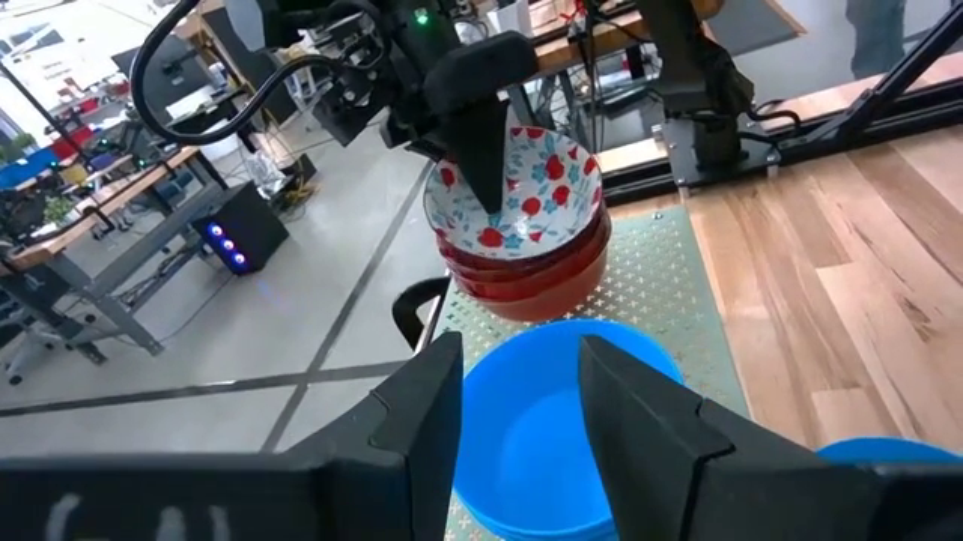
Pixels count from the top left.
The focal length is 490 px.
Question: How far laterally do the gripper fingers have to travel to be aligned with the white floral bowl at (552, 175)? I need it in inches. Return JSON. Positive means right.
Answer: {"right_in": 1.4}

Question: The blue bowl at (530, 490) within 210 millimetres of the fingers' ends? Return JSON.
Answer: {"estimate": true}

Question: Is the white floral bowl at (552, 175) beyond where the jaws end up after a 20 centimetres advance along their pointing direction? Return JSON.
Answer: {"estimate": true}

